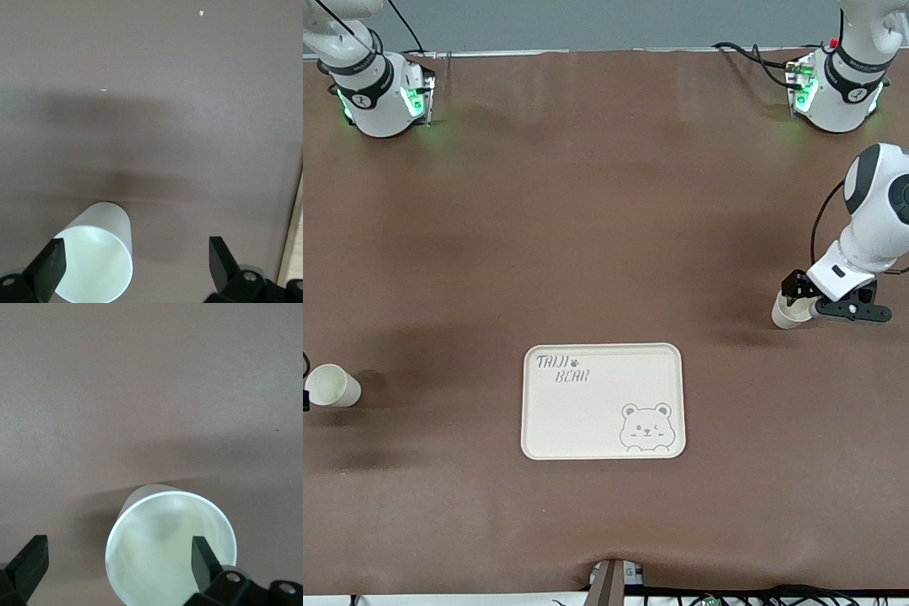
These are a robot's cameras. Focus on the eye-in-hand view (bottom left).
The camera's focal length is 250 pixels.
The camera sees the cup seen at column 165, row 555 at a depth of 20 cm.
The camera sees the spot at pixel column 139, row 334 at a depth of 21 cm.
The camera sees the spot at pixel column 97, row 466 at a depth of 22 cm.
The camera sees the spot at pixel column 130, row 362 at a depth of 21 cm.
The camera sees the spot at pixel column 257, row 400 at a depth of 23 cm.
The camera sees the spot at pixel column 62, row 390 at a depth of 21 cm.
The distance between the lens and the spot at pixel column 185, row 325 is 22 cm.
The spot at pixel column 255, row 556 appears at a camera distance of 24 cm.
